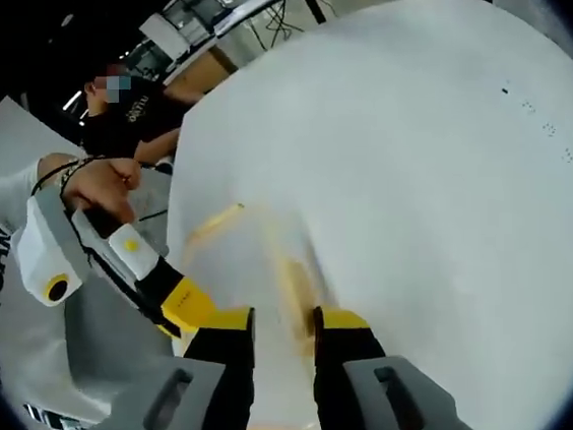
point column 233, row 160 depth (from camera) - 324 millimetres
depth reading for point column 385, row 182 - 192 millimetres
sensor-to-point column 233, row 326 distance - 85 millimetres
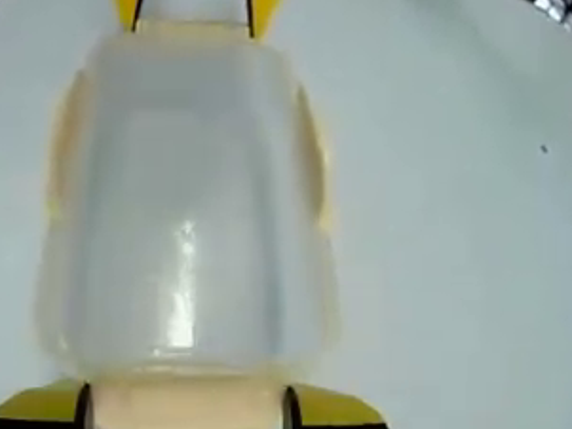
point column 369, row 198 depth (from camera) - 269 millimetres
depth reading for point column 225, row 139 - 228 millimetres
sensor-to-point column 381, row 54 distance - 366 millimetres
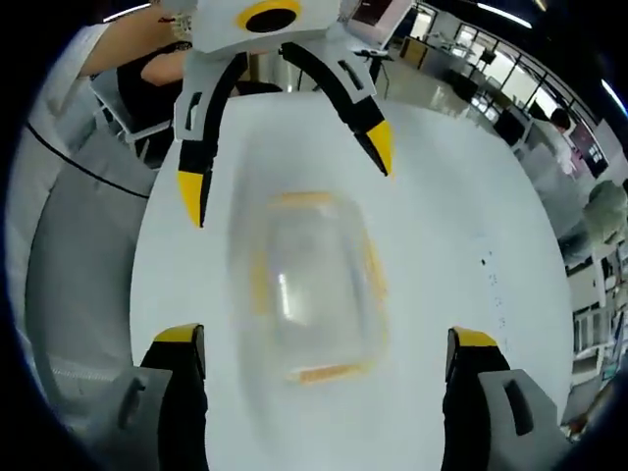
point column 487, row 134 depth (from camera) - 564 millimetres
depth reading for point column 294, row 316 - 229 millimetres
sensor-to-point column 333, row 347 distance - 218 millimetres
